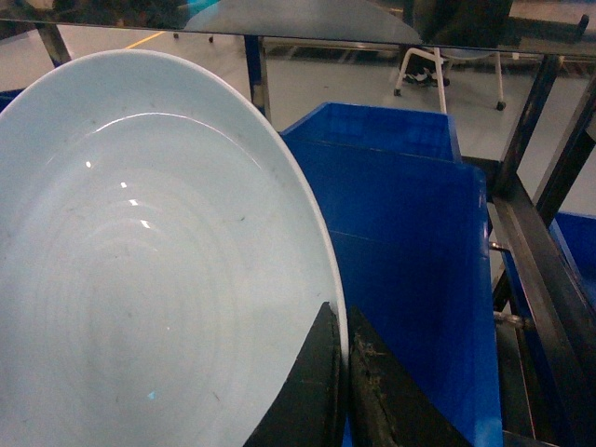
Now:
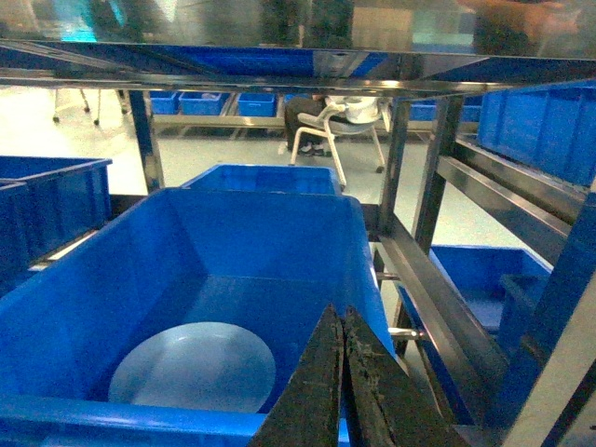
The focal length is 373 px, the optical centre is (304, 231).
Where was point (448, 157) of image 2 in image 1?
out of view
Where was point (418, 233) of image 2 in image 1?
[542, 200]
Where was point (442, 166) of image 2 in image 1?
[593, 128]
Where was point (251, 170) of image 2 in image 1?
[360, 112]
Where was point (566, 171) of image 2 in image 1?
out of view
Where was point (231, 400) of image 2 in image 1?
hidden
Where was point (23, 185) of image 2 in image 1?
hidden
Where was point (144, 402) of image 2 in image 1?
hidden
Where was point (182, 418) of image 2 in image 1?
hidden
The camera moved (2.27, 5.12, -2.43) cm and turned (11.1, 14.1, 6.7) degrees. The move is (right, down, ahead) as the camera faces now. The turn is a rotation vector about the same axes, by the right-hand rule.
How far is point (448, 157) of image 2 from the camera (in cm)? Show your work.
Match in image 1: out of view, so can't triangulate
Depth ~ 94.7 cm
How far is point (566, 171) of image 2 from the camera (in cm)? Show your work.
Match in image 1: out of view, so can't triangulate
Depth ~ 66.7 cm
